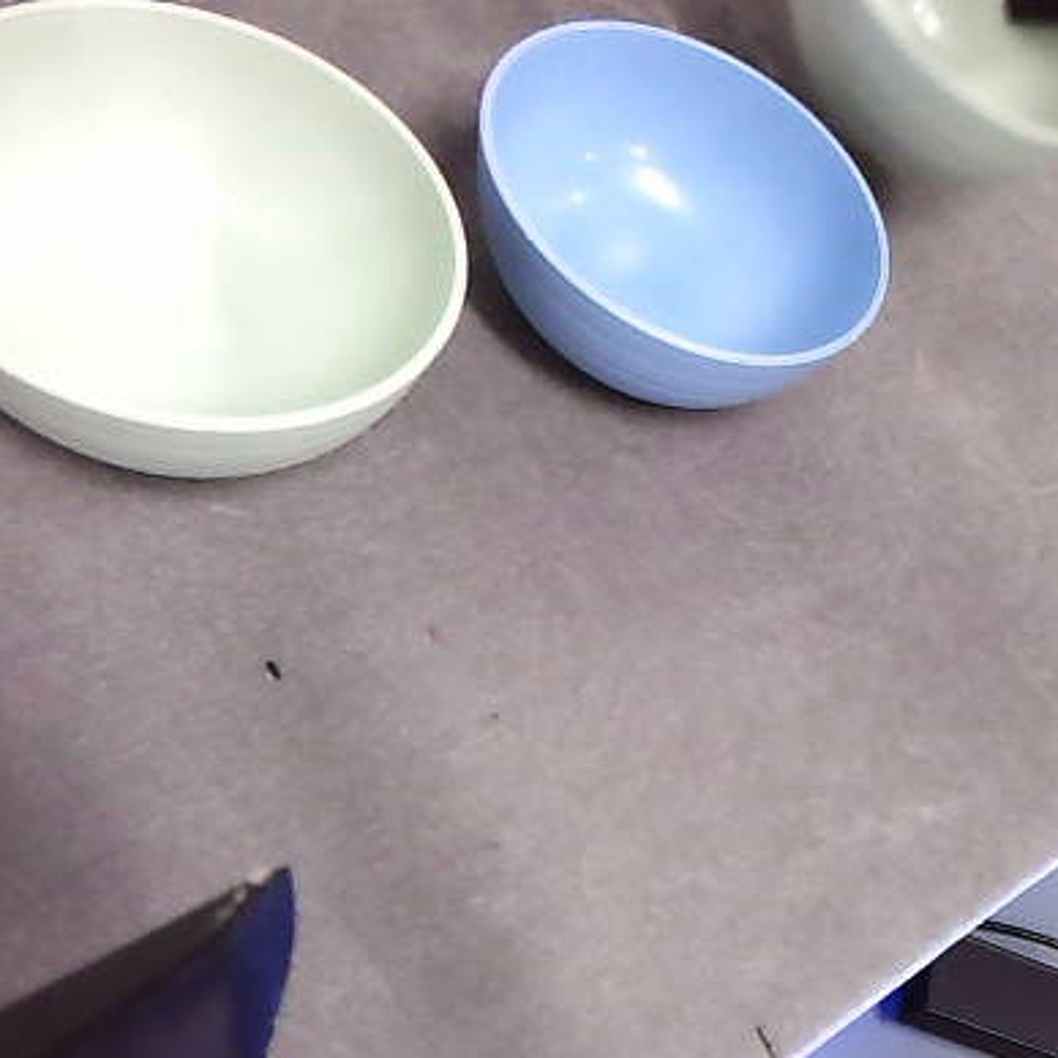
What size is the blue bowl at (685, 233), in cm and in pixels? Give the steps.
Real size ≈ 13.1 cm
Edge pixels: (506, 55), (816, 365)
Size in the image = √((816 − 506)² + (365 − 55)²) = 438 px
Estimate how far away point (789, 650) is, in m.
0.39
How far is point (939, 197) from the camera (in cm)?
53.4
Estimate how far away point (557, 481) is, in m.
0.38
